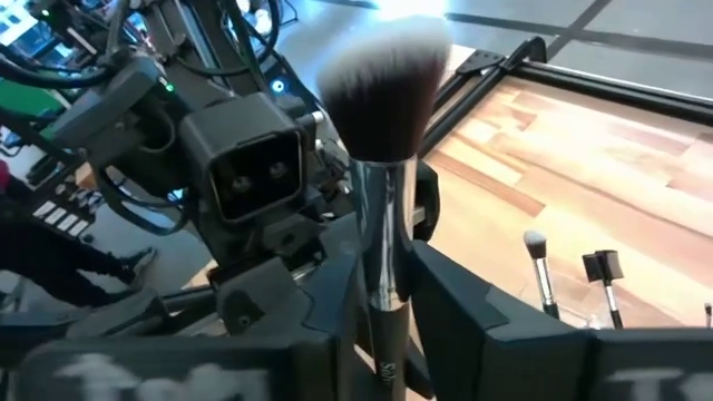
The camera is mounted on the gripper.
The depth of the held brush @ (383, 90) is 2.4 inches.
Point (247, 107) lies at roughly 6.4 inches from the camera.
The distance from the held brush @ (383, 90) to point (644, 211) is 18.3 inches.
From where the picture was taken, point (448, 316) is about 3.0 inches away.
